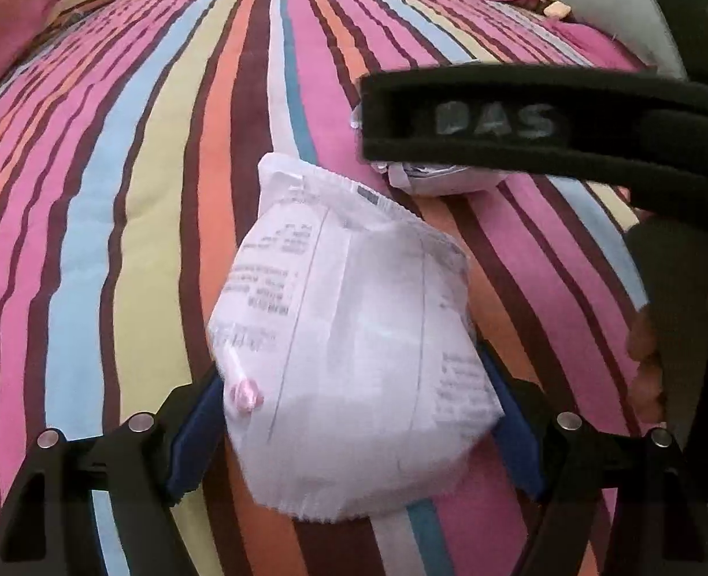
<question>Range to the crumpled paper ball at [429, 179]?
(A) 147 millimeters
(B) 214 millimeters
(C) 310 millimeters</question>
<answer>A</answer>
<question>In this picture, how far from the camera is the white printed plastic wrapper at [348, 350]?
(A) 84 millimeters
(B) 440 millimeters
(C) 253 millimeters
(D) 146 millimeters</question>
<answer>A</answer>
<question>In this picture, how far from the camera is the striped bedspread at [122, 233]?
(A) 67 millimeters
(B) 140 millimeters</question>
<answer>B</answer>
<question>Kindly provide the distance between the surface at [622, 388] and the striped bedspread at [122, 233].
(A) 242 millimeters
(B) 409 millimeters
(C) 85 millimeters
(D) 144 millimeters</question>
<answer>A</answer>
<question>I need the actual distance from the white printed plastic wrapper at [348, 350] to the crumpled paper ball at [429, 179], not the on-screen one.
(A) 48 millimeters
(B) 187 millimeters
(C) 95 millimeters
(D) 370 millimeters</question>
<answer>C</answer>
<question>Guess how far the surface at [312, 84] is from the lens.
(A) 102 millimeters
(B) 218 millimeters</question>
<answer>B</answer>
